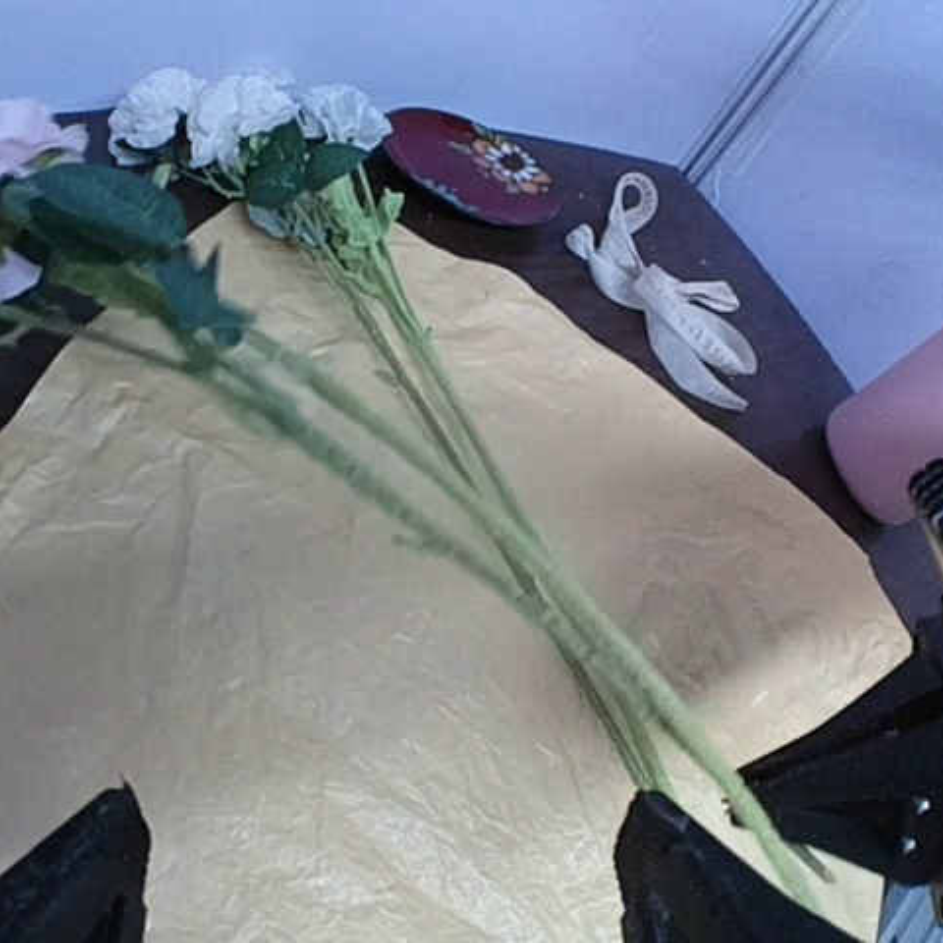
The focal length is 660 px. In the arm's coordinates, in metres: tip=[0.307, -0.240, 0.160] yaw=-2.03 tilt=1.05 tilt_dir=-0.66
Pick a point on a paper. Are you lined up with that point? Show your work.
Paper: at (148, 600)
Going straight down, the gripper lands at: (252, 854)
Gap right in the picture ≈ -0.048 m
Gap up in the picture ≈ 0.091 m
Picture right, in the arm's axes = (cos(yaw), sin(yaw)) = (cos(-2.03), sin(-2.03)) = (-0.443, -0.896)
Picture up, in the arm's axes = (-sin(yaw), cos(yaw)) = (0.896, -0.443)
Move = gap right · picture right + gap up · picture up = -0.048 · (-0.443, -0.896) + 0.091 · (0.896, -0.443) = (0.103, 0.003) m
Goal = tip + move = (0.307, -0.240) + (0.103, 0.003) = (0.410, -0.237) m
Length of the move = √(0.103² + 0.003²) = 0.103 m
Lined up (within 0.02 m)? 0.103 ≥ 0.02, so no
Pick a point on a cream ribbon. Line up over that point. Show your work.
Cream ribbon: at (688, 338)
Going straight down, the gripper lands at: (252, 854)
Gap right in the picture ≈ 0.272 m
Gap up in the picture ≈ 0.328 m
Picture right, in the arm's axes = (cos(yaw), sin(yaw)) = (cos(-2.03), sin(-2.03)) = (-0.443, -0.896)
Picture up, in the arm's axes = (-sin(yaw), cos(yaw)) = (0.896, -0.443)
Move = gap right · picture right + gap up · picture up = 0.272 · (-0.443, -0.896) + 0.328 · (0.896, -0.443) = (0.173, -0.389) m
Goal = tip + move = (0.307, -0.240) + (0.173, -0.389) = (0.480, -0.629) m
Length of the move = √(0.173² + (-0.389)²) = 0.426 m
Already lined up (within 0.02 m)? 0.426 ≥ 0.02, so no
